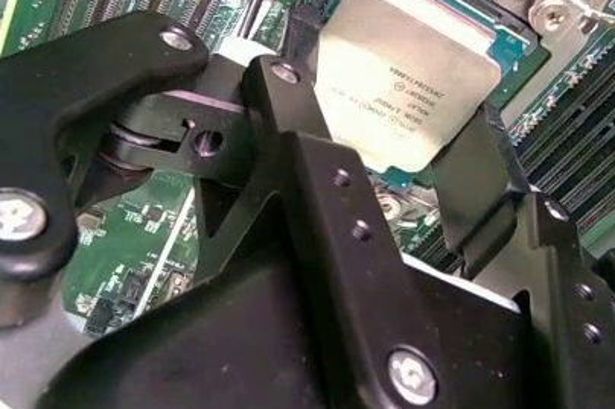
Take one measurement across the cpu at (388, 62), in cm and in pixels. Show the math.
True span ≈ 4.3 cm
Endpoints: (324, 24), (473, 113)
Apparent span = √((473 − 324)² + (113 − 24)²) = 174 px
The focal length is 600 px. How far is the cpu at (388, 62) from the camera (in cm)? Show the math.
Distance = focal length × true span ÷ apparent span = 600 × 4.3 ÷ 174 = 14.8 cm
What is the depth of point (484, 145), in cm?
14.0
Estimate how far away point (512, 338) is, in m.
0.09
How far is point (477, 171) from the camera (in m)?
0.14
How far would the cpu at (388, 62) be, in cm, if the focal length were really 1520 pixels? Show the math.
Distance = focal length × true span ÷ apparent span = 1520 × 4.3 ÷ 174 = 37.6 cm
